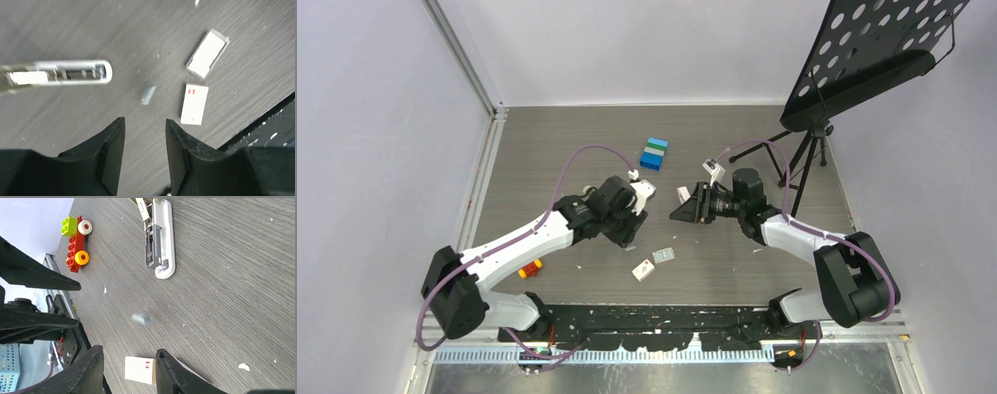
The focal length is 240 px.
- the red-yellow toy brick at pixel (77, 239) sideways distance from gripper: left: 11 cm
- fingertip advance needed to reach the red-yellow toy brick at pixel (77, 239): 37 cm
